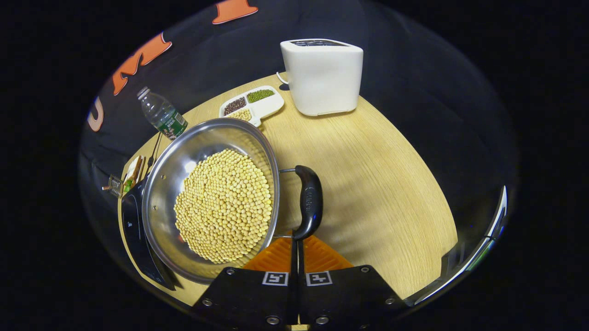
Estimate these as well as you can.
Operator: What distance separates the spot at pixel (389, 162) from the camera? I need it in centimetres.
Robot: The spot at pixel (389, 162) is at a depth of 18.4 centimetres.
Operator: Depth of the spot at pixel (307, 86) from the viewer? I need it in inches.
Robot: From where the picture was taken, the spot at pixel (307, 86) is about 7.2 inches away.
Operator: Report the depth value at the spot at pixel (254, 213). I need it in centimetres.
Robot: The distance between the lens and the spot at pixel (254, 213) is 17.8 centimetres.
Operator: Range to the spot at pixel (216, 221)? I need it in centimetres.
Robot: Along the camera's viewing axis, the spot at pixel (216, 221) is 17.9 centimetres out.
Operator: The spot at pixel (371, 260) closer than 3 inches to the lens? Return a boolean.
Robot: False
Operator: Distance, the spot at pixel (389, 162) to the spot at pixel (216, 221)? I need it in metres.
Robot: Measured point to point, the spot at pixel (389, 162) and the spot at pixel (216, 221) are 0.271 metres apart.
